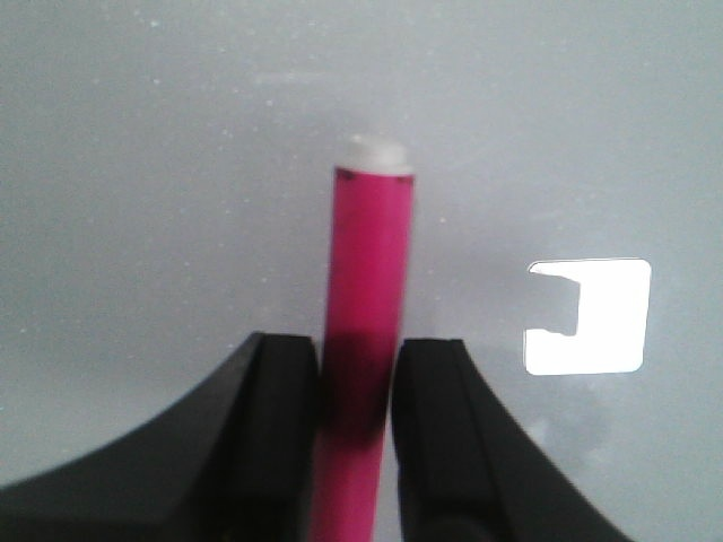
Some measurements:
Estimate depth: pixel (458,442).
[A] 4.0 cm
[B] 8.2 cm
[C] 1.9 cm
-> [B]
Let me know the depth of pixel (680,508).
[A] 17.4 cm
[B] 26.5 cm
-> [A]
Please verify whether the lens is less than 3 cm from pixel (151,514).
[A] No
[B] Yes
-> [A]
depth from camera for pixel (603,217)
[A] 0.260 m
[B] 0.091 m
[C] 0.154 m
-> [C]
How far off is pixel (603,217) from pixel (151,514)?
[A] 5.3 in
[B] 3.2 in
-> [A]
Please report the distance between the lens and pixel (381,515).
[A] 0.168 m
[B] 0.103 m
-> [A]
